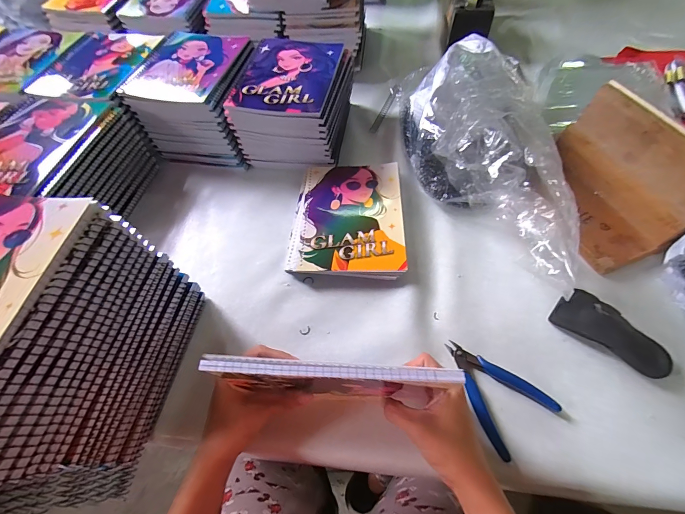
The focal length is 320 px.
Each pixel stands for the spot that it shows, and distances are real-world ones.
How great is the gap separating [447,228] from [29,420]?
1.558 ft

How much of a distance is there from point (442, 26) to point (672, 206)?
609 mm

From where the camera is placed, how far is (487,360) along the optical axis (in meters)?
0.38

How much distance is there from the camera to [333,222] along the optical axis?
467 millimetres

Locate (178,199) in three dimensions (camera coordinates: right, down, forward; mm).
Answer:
(-274, -97, 538)

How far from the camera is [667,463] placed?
32.5cm

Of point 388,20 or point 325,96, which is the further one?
point 388,20

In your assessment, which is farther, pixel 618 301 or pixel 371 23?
pixel 371 23

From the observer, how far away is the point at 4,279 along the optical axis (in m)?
0.23

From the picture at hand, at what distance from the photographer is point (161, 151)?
22.50 inches

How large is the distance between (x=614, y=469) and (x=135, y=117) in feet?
2.55

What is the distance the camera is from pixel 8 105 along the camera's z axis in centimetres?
49.0

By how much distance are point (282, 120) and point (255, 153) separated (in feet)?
0.32

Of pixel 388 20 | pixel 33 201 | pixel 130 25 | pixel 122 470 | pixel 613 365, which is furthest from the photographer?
pixel 388 20

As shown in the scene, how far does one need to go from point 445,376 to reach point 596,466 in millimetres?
234

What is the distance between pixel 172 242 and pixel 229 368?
31.0cm

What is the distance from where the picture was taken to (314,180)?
509 millimetres

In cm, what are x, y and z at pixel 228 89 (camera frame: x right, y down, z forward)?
(-17.5, -25.7, 49.3)

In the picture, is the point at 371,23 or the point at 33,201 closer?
the point at 33,201

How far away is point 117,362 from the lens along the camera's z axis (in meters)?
0.29

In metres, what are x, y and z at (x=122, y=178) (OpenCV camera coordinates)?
(-0.347, -0.124, 0.505)

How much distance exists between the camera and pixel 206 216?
510mm

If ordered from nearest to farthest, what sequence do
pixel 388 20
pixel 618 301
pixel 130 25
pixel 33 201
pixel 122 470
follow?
pixel 33 201 → pixel 122 470 → pixel 618 301 → pixel 130 25 → pixel 388 20
